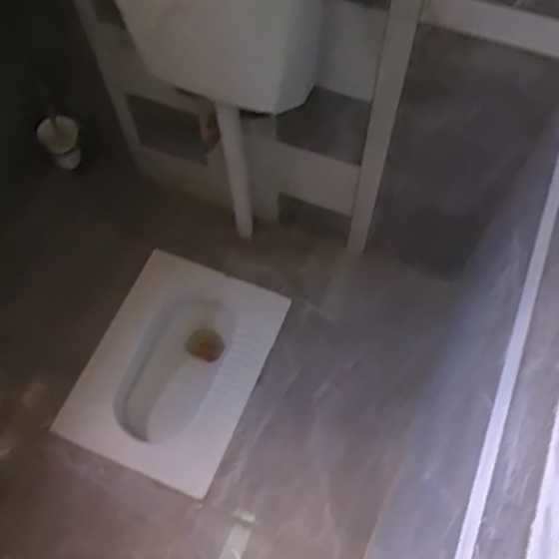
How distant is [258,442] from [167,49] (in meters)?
0.882

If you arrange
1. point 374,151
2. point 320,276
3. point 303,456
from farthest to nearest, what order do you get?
1. point 320,276
2. point 303,456
3. point 374,151

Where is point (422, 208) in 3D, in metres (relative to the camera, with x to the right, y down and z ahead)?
(0.322, -0.161, 1.304)

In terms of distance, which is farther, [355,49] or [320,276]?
[320,276]

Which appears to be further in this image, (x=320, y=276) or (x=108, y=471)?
(x=320, y=276)

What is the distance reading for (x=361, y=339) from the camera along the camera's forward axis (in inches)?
56.18

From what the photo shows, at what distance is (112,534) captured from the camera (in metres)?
1.286

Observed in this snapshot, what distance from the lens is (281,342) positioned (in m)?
1.492

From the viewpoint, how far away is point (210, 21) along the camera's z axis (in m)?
1.051

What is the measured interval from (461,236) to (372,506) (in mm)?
638

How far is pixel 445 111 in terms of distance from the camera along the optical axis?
1.071 meters

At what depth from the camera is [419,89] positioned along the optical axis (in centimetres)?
103.6

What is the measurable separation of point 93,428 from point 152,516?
26.6 cm

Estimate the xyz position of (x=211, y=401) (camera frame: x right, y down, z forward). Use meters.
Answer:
(-0.177, 0.317, 1.503)

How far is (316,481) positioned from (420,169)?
740 millimetres

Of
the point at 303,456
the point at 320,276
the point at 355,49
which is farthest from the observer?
the point at 320,276

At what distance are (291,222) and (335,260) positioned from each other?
15.1cm

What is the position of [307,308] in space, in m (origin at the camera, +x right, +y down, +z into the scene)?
(0.074, 0.077, 1.511)

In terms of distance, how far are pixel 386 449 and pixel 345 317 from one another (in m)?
0.330

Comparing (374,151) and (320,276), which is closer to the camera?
(374,151)

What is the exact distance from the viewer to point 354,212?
1.418 meters

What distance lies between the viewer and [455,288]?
1331mm

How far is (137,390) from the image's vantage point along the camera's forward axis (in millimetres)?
1482
